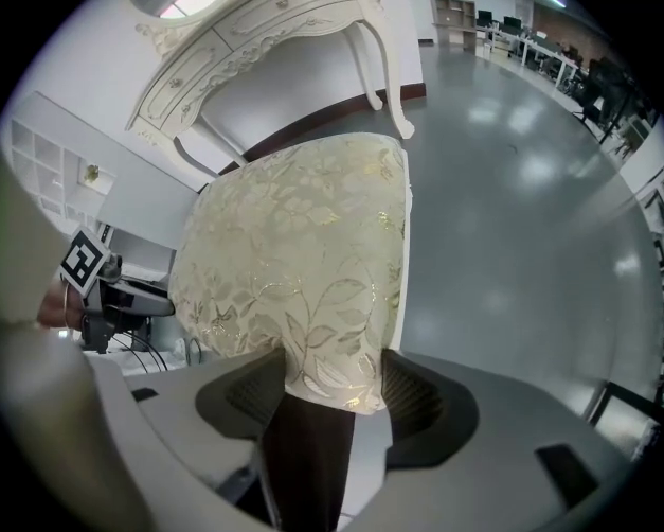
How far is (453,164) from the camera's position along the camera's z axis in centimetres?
48.9

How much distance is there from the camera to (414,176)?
0.536 m

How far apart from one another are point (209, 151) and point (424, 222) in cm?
137.1

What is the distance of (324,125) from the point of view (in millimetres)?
833

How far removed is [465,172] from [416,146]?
24.0 centimetres

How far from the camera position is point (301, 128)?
33.61 inches

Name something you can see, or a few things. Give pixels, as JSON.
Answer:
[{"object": "white dressing table", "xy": [267, 39]}]

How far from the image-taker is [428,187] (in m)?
0.504

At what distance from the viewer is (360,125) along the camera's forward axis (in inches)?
28.64

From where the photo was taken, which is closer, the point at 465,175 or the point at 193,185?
the point at 465,175

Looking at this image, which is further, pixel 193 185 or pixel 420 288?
pixel 193 185

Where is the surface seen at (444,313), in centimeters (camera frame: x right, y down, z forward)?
(31.3, 12.9, 38.1)

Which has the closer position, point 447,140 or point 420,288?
point 420,288

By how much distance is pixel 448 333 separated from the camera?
1.181 ft

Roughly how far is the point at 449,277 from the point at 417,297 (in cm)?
11.3

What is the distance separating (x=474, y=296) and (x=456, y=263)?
10.9 cm

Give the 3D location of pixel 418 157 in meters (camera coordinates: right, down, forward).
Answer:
(0.363, -0.458, 0.552)

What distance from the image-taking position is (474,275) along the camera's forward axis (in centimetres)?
37.4
